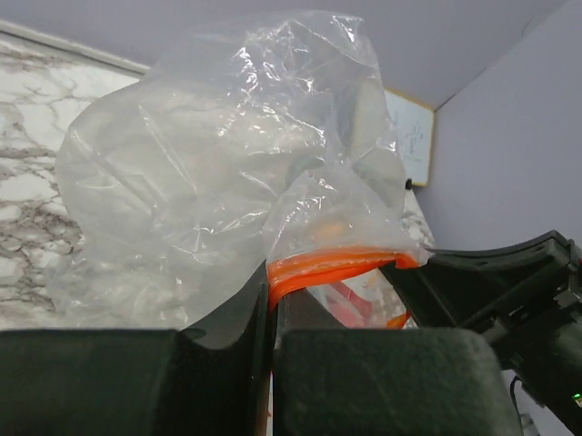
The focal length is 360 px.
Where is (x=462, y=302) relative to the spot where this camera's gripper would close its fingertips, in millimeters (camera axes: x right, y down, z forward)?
(120, 35, 88)

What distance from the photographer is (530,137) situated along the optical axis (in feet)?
2.560

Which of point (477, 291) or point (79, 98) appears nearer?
point (477, 291)

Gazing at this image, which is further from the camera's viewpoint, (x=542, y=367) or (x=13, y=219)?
(x=13, y=219)

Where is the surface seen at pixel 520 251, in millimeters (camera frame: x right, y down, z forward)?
(147, 18, 230)

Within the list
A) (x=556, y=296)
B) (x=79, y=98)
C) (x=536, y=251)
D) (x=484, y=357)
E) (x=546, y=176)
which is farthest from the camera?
(x=546, y=176)

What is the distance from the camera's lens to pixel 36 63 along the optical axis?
0.517 metres

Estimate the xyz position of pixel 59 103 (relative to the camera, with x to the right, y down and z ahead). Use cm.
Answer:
(-33.7, -17.2, 50.6)

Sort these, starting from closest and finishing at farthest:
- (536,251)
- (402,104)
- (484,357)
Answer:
(484,357)
(536,251)
(402,104)

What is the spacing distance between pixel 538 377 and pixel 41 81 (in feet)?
2.158

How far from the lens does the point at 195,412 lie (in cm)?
4.0

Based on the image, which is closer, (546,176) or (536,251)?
(536,251)

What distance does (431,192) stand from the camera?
97.1 cm

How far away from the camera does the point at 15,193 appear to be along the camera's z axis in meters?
0.417

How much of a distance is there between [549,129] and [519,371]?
0.734 meters

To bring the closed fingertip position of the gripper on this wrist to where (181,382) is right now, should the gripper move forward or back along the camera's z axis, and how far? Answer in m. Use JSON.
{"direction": "back", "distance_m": 0.114}

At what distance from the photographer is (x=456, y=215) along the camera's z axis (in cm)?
90.5

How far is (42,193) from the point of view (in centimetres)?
43.3

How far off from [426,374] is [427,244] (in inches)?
35.59

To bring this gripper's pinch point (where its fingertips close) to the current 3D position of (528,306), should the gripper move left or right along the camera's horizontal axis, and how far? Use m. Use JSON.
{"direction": "right", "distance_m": 0.145}

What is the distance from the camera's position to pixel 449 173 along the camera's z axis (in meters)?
0.933

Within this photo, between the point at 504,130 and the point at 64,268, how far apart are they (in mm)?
907

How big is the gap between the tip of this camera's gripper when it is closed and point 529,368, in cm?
17.1

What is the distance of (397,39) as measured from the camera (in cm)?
72.5

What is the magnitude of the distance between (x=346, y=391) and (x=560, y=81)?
0.953 m

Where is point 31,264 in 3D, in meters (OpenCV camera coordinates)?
(-0.292, 0.047, 0.391)

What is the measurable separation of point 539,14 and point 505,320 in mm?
841
